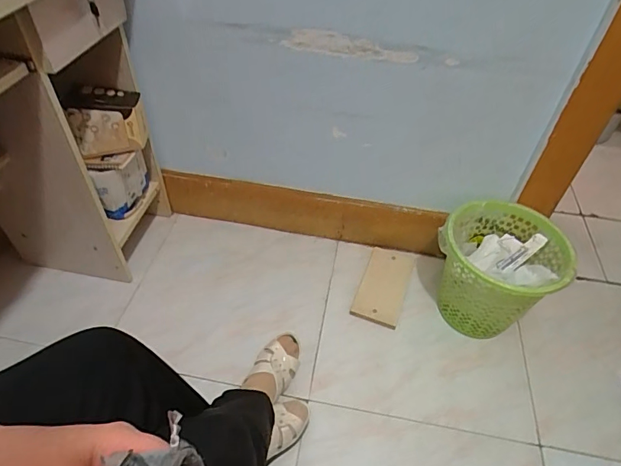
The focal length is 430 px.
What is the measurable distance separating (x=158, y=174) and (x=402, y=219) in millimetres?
694

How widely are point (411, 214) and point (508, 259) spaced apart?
27.8 cm

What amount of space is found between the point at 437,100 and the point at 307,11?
1.220 feet

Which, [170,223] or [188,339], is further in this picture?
[170,223]

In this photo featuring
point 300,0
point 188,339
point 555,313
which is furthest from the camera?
point 555,313

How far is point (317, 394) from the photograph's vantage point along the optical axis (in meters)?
0.962

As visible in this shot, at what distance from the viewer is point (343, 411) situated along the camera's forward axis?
94.5cm

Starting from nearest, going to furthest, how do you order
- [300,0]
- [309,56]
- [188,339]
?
[300,0], [309,56], [188,339]

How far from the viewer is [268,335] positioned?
3.523 feet

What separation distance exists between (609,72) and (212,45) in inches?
33.58

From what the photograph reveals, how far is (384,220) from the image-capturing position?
47.77 inches

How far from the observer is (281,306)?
1139mm

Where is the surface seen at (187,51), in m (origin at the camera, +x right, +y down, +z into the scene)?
(-0.300, -0.444, 1.052)

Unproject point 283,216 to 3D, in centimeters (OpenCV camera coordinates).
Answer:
(-7.9, -4.8, 126.4)

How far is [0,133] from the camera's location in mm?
858

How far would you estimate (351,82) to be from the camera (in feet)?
3.212

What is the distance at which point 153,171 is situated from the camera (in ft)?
3.826

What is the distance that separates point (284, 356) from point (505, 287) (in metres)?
0.485

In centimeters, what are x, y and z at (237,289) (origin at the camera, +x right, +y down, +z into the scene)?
(-19.9, 15.4, 117.4)

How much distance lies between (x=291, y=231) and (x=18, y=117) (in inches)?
28.65

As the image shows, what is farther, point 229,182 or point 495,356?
point 229,182

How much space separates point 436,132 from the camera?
1091mm
